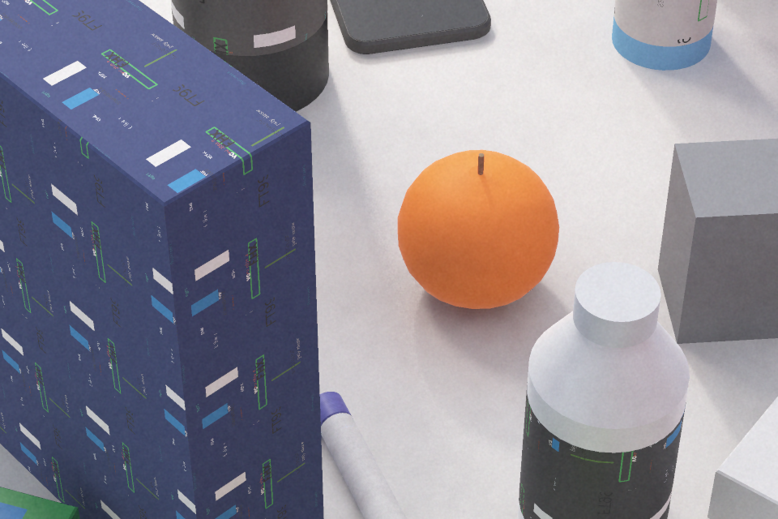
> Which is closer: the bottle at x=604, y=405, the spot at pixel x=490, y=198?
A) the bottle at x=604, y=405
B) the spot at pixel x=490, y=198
A) the bottle at x=604, y=405
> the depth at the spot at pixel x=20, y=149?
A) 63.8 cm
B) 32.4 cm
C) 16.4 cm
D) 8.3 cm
A) 63.8 cm
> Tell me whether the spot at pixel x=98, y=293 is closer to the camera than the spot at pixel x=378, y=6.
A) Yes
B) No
A) Yes
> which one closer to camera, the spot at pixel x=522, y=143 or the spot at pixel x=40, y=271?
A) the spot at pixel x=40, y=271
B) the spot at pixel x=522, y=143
A) the spot at pixel x=40, y=271
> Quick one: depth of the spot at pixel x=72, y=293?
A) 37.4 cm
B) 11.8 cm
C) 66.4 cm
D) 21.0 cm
C) 66.4 cm
